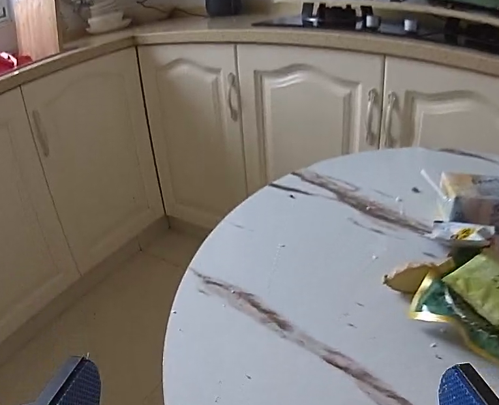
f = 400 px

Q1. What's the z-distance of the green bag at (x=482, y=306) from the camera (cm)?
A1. Around 22.2 centimetres

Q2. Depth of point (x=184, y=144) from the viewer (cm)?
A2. Around 135.6 centimetres

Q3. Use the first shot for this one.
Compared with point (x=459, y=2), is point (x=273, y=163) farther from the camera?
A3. Yes

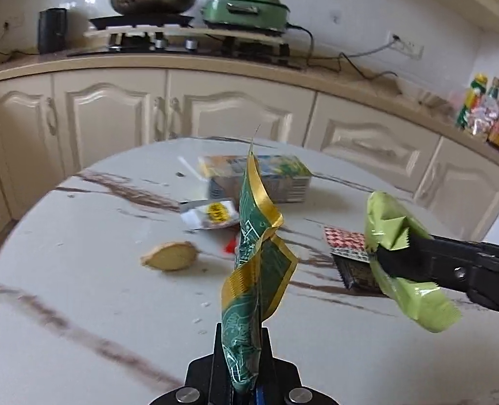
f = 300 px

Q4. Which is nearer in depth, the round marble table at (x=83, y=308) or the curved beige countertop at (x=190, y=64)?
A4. The round marble table

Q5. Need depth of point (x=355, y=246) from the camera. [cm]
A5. Around 28.8 centimetres

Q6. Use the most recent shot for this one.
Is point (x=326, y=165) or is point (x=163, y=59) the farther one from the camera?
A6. Point (x=163, y=59)

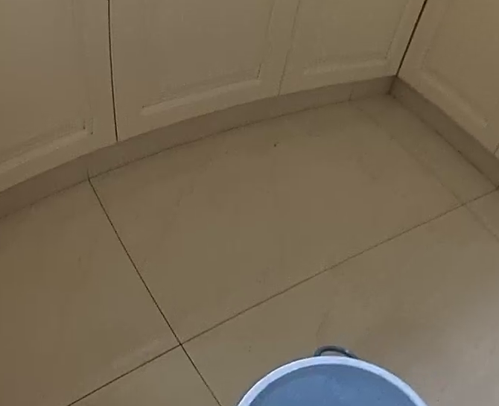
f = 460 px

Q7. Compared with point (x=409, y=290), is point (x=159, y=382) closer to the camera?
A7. Yes

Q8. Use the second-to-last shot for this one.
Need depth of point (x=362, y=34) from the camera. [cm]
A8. Around 114.7 centimetres

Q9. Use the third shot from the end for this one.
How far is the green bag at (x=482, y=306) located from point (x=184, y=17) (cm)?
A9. Around 179.3 centimetres

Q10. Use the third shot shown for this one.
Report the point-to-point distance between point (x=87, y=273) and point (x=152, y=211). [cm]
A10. Around 19.5 centimetres

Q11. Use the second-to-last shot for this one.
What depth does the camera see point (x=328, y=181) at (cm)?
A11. Around 40.6 centimetres

